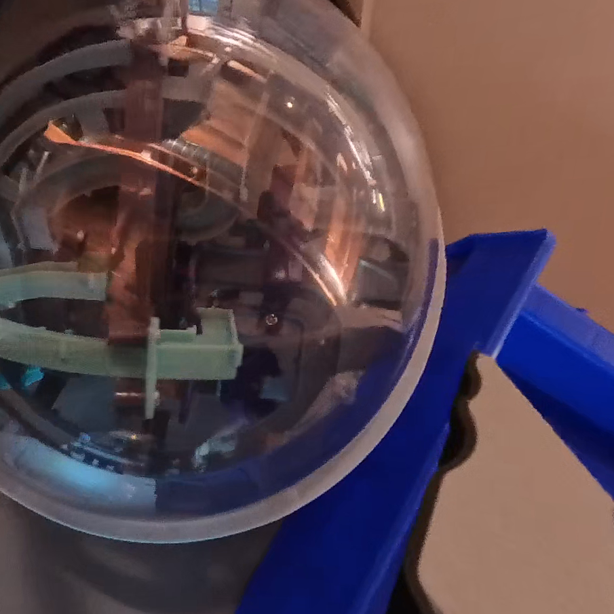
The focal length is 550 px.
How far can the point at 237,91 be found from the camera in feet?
0.40

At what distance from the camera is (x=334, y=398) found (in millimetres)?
124

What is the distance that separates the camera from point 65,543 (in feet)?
0.71

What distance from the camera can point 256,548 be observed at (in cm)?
25.2

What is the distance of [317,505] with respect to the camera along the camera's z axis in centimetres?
23.7

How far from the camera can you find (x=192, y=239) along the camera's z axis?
113mm

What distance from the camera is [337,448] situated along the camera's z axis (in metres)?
0.13
